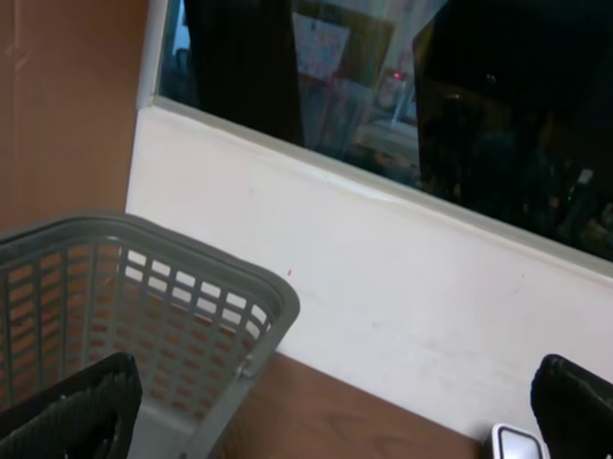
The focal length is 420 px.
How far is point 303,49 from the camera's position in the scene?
66.0 cm

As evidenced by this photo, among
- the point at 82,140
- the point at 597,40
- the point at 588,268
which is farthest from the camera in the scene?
the point at 82,140

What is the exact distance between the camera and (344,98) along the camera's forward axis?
663mm

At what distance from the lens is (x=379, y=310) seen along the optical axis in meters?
0.71

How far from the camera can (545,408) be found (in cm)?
8.7

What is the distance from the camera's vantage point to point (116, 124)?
69.9 cm

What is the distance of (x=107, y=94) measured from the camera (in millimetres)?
659

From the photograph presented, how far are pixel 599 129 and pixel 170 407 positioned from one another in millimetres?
716

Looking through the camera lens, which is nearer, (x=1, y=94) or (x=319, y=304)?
(x=1, y=94)

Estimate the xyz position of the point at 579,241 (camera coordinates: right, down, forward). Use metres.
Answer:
(0.424, 0.019, 0.614)

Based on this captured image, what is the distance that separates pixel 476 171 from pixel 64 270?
57.8 cm

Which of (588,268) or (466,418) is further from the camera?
(466,418)

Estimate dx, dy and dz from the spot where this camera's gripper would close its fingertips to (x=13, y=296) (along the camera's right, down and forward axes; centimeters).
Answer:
(-31.0, 3.6, 35.4)

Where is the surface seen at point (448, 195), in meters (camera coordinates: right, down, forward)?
(0.231, -0.055, 0.656)

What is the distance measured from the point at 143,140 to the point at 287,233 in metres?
0.31

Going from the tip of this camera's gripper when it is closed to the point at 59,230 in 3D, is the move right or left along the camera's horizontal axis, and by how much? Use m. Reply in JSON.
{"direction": "left", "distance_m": 0.274}

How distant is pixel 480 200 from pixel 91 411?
0.65m

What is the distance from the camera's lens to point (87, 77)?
608 millimetres

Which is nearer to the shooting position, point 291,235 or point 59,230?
point 59,230

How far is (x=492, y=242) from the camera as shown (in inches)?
24.28

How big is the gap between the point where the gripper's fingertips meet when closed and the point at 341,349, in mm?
690

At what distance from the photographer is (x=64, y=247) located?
1.581ft

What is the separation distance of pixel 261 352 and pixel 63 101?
0.46 meters

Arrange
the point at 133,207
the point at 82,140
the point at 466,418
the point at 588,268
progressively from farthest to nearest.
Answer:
the point at 133,207 > the point at 466,418 > the point at 82,140 > the point at 588,268

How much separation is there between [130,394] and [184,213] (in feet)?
2.31

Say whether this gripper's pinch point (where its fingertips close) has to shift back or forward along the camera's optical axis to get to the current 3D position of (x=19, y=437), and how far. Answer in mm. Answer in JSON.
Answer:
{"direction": "back", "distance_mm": 30}

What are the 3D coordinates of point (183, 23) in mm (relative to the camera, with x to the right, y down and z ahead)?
(-206, -348, 710)
